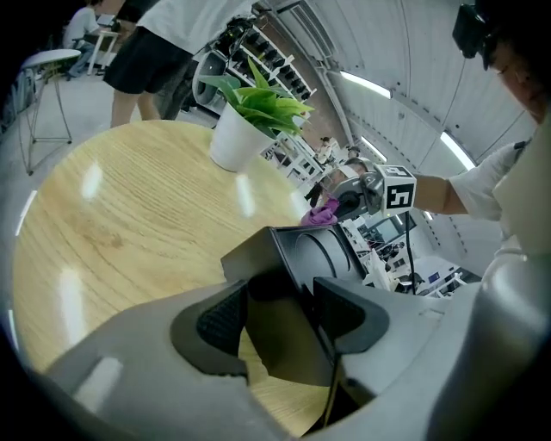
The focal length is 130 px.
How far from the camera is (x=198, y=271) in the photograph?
109 millimetres

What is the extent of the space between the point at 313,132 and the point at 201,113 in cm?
367.2

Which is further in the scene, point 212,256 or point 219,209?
point 219,209

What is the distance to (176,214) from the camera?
12.0 cm

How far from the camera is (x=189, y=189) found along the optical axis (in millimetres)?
147

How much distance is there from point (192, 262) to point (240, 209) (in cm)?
10.7

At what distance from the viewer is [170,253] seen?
0.321 ft

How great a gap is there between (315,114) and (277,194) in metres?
4.775

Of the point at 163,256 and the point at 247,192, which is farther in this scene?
the point at 247,192

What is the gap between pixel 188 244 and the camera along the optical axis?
4.53 inches

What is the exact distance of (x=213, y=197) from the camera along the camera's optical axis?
0.170 metres

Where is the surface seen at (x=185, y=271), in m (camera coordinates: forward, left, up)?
(0.100, 0.083, -0.046)

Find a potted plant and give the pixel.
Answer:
(254, 107)

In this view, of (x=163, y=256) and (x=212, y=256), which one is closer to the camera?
(x=163, y=256)

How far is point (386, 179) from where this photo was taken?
0.665 feet

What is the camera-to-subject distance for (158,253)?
0.296 feet

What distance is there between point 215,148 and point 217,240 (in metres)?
0.168

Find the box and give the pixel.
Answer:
[324, 254]

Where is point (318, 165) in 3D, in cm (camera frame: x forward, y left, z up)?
(189.1, -63.9, 86.4)
